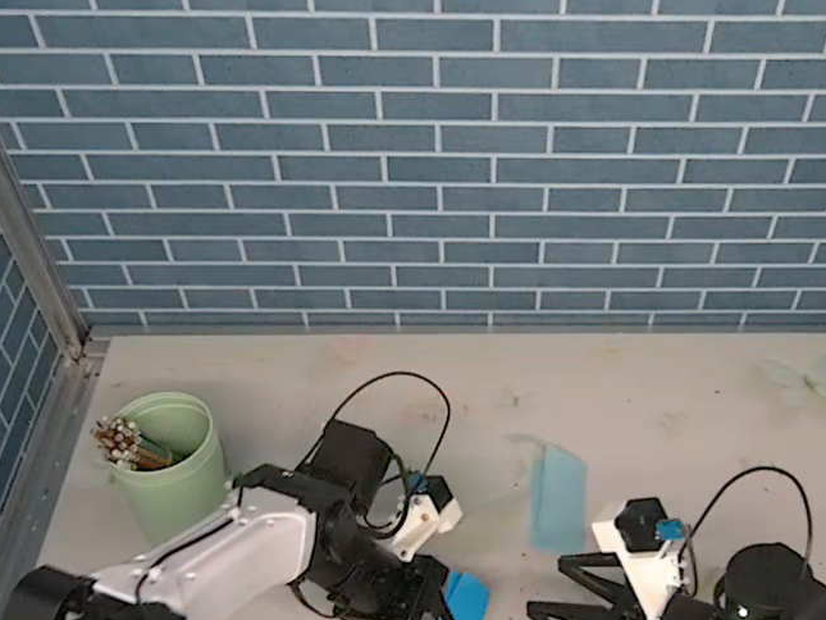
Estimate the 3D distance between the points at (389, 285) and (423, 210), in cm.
12.8
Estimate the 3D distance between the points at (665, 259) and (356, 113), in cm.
41.4
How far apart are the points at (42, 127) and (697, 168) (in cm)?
73.2
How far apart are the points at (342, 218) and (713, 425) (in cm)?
51.6
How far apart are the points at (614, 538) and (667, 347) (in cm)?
59.4
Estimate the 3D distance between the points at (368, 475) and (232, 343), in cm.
51.1
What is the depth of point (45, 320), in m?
1.220
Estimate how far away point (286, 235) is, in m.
1.152
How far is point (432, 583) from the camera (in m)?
0.811
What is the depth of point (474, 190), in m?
1.108
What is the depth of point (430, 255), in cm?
117.0
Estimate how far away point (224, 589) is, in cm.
58.4
